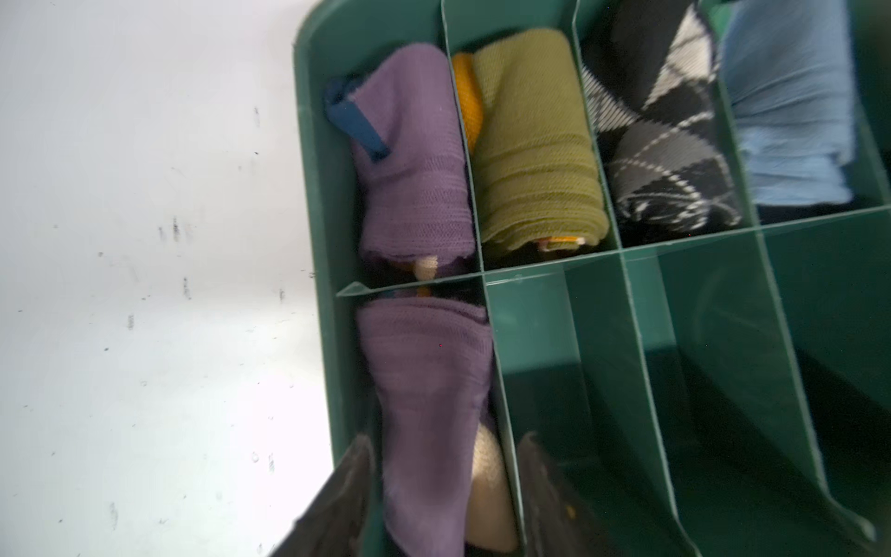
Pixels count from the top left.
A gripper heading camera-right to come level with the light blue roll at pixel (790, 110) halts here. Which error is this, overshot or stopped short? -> stopped short
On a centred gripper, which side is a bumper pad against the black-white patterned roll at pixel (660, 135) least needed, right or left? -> left
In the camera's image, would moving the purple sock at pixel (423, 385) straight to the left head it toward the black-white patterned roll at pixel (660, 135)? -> no
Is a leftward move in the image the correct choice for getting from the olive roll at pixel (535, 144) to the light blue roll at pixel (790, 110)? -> no
